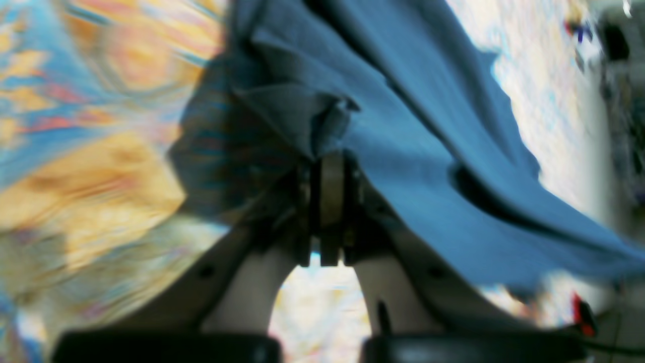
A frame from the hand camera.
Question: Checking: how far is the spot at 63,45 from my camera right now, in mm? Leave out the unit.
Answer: 127

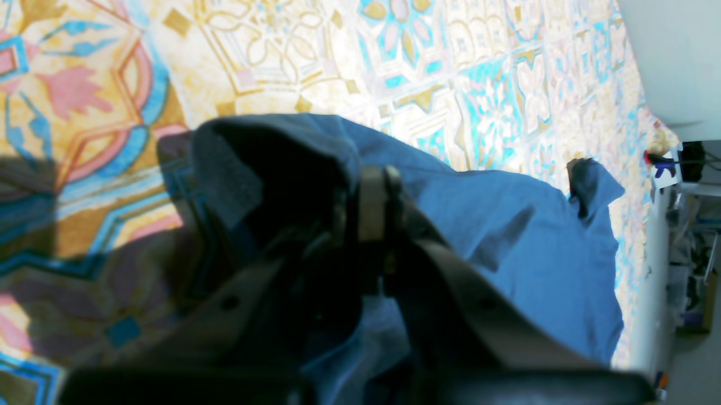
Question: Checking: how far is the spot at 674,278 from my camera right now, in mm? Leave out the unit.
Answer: 1063

